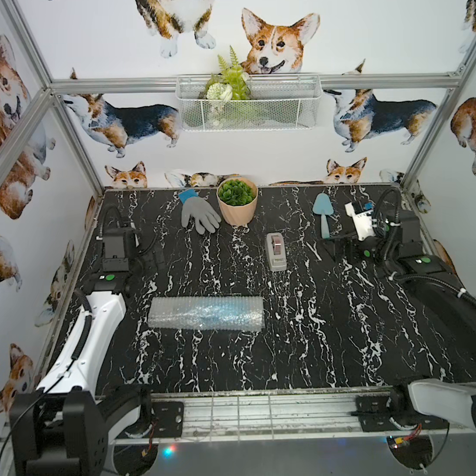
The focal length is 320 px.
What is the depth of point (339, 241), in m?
0.739
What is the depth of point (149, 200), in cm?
120.8
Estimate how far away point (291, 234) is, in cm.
110.6
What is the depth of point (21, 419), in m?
0.386
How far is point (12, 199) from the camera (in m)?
0.784
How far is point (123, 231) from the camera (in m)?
0.635
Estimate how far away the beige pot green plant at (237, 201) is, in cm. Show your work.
Real size: about 12.4 cm
Opposite edges: (218, 201), (256, 201)
Apparent size = 256 - 218 = 38 px
Depth = focal length * real size / apparent size = 320 * 12.4 / 38 = 104.4 cm
